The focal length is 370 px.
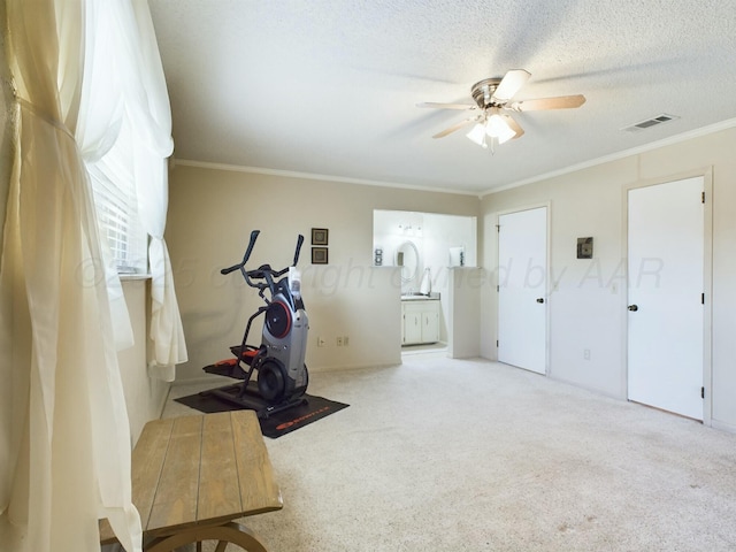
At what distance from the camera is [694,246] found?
10.5 ft

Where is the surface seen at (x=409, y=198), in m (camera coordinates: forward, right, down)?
(5.21, 0.58, -1.08)

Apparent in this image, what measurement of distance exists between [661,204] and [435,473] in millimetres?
3161

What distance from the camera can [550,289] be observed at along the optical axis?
177 inches

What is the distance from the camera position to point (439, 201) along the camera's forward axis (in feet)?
17.8

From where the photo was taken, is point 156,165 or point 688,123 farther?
point 688,123

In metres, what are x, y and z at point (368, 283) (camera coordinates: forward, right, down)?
(4.96, 0.01, 0.10)

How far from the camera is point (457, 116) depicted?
2885 mm

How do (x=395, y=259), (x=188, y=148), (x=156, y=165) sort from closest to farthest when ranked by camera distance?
(x=156, y=165), (x=188, y=148), (x=395, y=259)

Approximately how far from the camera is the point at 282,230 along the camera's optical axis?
4.52m

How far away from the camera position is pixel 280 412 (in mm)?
3326

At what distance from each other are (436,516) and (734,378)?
2764 millimetres

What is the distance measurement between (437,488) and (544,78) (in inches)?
99.3

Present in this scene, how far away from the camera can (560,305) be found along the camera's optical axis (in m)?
4.38

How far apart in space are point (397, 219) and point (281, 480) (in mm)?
5356

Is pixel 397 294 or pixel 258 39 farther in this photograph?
pixel 397 294

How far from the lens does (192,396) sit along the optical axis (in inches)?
146

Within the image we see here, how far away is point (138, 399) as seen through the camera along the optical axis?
2.20 metres

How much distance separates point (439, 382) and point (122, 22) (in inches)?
159

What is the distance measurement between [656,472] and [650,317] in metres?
1.67

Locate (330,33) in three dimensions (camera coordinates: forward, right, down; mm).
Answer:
(1879, -188, -1215)

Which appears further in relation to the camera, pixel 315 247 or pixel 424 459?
pixel 315 247

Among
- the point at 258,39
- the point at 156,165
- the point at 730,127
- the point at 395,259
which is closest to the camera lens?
the point at 258,39
